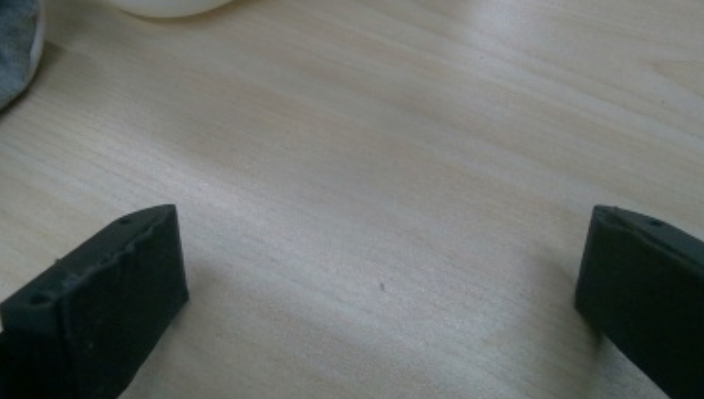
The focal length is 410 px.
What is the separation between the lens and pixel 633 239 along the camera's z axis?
0.07 m

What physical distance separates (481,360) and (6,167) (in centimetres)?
13.3

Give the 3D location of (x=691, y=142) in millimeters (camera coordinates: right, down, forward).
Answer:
(94, -16, 116)

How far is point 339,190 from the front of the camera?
0.11 m

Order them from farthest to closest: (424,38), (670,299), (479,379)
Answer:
(424,38), (479,379), (670,299)

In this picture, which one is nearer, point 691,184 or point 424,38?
point 691,184

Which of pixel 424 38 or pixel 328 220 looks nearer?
pixel 328 220

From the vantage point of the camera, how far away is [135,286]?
6.8cm

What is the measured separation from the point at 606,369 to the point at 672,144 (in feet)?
0.22

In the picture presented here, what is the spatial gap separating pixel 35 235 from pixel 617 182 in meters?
0.15

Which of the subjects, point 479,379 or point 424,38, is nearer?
point 479,379

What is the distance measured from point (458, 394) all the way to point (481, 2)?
0.12 m

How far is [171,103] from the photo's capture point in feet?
0.39

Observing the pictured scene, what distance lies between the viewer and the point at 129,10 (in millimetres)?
135

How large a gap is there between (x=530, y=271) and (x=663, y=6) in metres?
0.11

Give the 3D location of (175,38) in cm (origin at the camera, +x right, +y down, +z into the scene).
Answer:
(-5.8, -5.3, 13.1)

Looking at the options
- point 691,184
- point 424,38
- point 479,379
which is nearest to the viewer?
point 479,379

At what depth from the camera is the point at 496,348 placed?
9.2 centimetres

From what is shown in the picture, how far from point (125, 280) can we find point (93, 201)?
0.173 ft

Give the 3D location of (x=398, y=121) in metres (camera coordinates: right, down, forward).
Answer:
(0.013, -0.022, 0.118)

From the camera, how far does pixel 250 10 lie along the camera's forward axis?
0.14 m

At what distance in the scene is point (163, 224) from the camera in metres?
0.08

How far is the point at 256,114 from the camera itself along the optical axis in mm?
119
